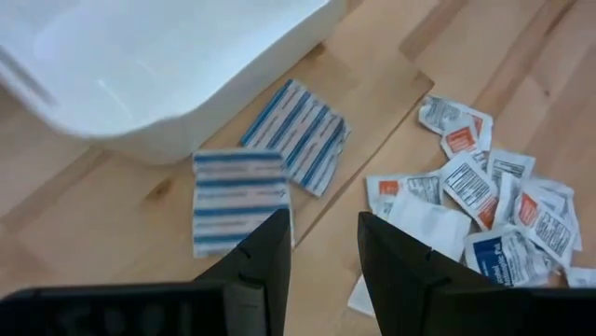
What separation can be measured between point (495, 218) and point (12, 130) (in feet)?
1.043

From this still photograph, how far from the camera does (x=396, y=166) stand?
21.8 centimetres

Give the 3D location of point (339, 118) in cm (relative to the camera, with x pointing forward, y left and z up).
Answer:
(21.4, -2.8, 3.8)

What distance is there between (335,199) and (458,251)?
3.45 inches

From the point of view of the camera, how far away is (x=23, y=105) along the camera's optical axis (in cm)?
18.1

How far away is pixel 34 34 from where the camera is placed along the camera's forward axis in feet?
0.604

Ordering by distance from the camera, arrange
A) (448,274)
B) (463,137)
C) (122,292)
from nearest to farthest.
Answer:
(122,292), (448,274), (463,137)

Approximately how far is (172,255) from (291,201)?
0.260 feet

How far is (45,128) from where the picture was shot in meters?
0.180

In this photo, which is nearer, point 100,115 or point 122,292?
point 122,292

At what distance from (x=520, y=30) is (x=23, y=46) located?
38.3 cm

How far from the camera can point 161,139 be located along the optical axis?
5.62 inches

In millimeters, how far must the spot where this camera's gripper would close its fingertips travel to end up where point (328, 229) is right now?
94

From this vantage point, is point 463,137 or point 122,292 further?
point 463,137

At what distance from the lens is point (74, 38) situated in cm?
19.1

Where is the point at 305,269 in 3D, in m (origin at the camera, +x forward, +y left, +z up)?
(0.194, -0.004, -0.063)

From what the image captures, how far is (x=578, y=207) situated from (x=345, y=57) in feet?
0.732

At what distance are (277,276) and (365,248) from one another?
34 mm

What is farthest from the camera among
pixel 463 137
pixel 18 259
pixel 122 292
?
pixel 463 137

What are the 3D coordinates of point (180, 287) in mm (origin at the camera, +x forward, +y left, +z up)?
(37, 15, -14)

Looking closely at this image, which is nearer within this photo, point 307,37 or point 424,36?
point 307,37

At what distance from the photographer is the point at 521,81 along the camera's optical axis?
259 millimetres

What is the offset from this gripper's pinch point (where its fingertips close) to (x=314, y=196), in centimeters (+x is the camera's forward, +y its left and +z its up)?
(9.3, 0.1, 0.2)

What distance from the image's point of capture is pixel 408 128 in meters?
0.226

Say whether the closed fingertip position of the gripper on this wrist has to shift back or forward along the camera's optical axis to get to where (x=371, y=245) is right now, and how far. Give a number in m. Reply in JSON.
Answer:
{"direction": "back", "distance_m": 0.019}

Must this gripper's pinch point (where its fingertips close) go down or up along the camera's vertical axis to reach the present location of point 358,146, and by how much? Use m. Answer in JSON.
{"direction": "up", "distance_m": 0.037}

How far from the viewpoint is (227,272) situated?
63mm
